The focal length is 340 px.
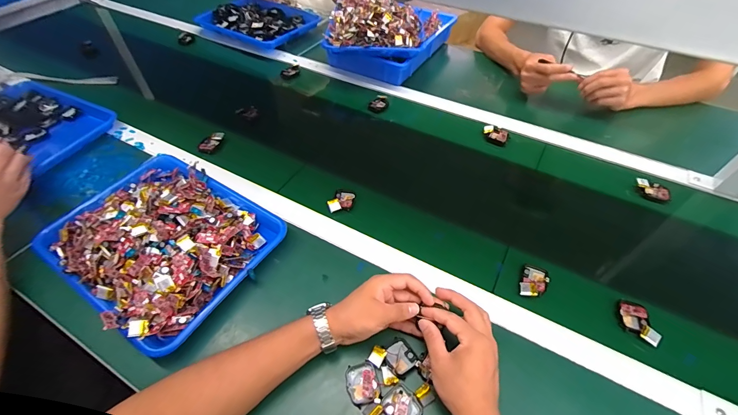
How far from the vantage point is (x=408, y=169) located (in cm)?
135.7

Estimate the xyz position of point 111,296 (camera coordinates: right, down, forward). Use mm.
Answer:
(-350, 121, 460)

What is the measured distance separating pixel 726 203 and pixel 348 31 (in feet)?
2.784

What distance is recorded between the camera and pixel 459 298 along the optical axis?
1.370ft

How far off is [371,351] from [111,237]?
39.1 centimetres

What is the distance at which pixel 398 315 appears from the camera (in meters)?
0.412

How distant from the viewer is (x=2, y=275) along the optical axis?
497mm

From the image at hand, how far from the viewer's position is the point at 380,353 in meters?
0.425

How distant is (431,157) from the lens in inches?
52.66

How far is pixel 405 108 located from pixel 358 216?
43.2 cm

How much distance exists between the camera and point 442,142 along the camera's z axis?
1301 mm

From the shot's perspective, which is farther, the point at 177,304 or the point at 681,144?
the point at 681,144

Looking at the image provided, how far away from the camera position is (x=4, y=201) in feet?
1.599

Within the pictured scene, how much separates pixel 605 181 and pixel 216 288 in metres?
0.712

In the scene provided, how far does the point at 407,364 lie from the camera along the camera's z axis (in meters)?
0.424

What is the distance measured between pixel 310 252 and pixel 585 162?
0.555m

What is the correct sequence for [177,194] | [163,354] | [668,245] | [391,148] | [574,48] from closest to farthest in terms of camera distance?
[163,354], [177,194], [668,245], [574,48], [391,148]

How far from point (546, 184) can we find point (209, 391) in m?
0.995

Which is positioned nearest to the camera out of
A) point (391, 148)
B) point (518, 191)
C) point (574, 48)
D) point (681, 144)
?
point (681, 144)

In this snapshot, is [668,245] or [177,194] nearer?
[177,194]

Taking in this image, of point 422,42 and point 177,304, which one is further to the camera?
point 422,42

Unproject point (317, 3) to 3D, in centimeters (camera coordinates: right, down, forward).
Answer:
(-17.6, -70.0, 115.3)

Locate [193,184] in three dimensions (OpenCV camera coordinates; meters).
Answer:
(-0.296, -0.039, 0.569)
